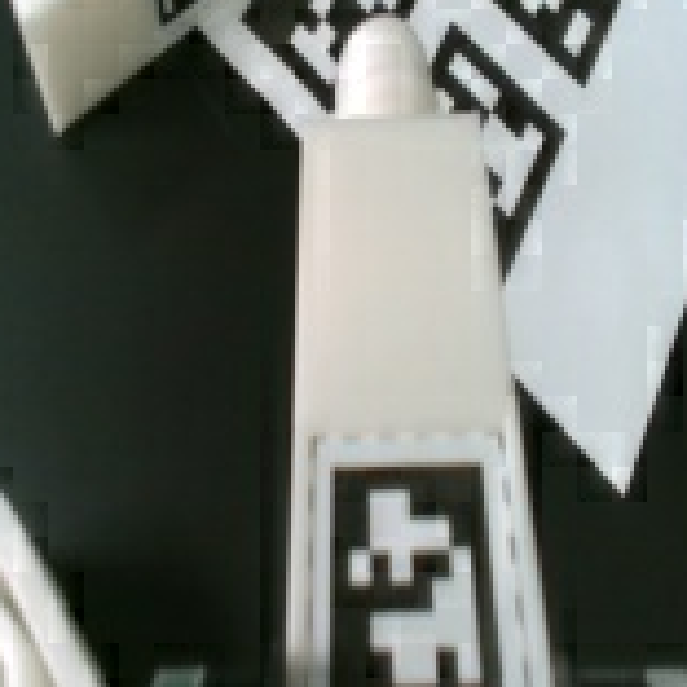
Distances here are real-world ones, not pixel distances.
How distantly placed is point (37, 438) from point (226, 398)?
5.5 cm

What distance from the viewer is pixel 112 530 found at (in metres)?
0.203

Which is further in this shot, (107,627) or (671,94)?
(671,94)

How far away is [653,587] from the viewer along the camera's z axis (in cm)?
20.1

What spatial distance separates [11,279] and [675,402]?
0.211 metres

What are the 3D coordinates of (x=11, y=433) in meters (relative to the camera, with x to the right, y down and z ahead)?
(-0.098, 0.015, 0.210)

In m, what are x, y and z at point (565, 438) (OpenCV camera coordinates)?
(0.069, 0.017, 0.214)

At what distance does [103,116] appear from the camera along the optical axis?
0.242 m

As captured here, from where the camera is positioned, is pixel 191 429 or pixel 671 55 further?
pixel 671 55

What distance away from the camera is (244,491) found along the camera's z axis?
0.678 feet

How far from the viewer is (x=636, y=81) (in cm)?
25.3

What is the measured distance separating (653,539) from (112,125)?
0.190 m

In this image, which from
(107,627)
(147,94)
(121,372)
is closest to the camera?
(107,627)

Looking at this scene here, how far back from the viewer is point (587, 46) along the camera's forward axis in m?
0.257

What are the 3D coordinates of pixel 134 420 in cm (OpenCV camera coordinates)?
(-6.3, 1.3, 21.2)

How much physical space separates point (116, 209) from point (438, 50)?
117mm

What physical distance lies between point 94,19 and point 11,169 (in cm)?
4.0

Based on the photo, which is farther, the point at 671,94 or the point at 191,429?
the point at 671,94

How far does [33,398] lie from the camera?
21.3 cm

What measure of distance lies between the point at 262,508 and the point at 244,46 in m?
0.100

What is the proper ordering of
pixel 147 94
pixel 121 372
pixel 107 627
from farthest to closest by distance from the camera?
pixel 147 94, pixel 121 372, pixel 107 627

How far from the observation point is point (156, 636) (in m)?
0.195

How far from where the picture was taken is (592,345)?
0.730 ft
